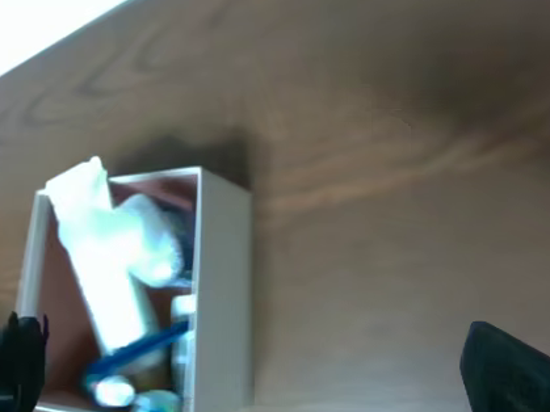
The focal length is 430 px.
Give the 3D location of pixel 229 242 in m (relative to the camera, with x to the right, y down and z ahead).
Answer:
(-0.039, 0.030, 0.353)

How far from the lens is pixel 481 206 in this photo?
0.326m

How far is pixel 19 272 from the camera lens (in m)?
0.513

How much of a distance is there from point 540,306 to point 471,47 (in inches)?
8.09

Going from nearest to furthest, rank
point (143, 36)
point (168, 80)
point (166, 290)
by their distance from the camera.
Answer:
point (166, 290), point (168, 80), point (143, 36)

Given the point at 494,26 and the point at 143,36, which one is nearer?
the point at 494,26

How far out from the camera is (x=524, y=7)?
343mm

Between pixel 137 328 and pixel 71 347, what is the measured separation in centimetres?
10.9

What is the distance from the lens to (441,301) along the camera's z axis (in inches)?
12.76

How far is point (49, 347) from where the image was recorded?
39.1 centimetres

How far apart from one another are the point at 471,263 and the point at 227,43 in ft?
1.061

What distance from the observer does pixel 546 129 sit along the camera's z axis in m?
0.319

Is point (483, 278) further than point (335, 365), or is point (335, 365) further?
point (335, 365)

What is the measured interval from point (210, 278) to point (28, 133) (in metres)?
0.412

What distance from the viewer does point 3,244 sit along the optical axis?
536mm

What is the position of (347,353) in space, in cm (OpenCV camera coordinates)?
(5.7, 11.7, 34.2)

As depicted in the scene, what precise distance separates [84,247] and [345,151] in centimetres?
22.7

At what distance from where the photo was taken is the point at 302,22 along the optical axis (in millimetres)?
424

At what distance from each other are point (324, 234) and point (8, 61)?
557 mm

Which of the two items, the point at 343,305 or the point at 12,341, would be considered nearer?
the point at 12,341

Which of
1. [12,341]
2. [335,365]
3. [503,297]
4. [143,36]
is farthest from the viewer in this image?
[143,36]

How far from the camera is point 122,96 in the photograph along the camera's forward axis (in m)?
0.506

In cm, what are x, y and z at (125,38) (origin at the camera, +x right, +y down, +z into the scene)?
(-19.1, -21.3, 52.6)
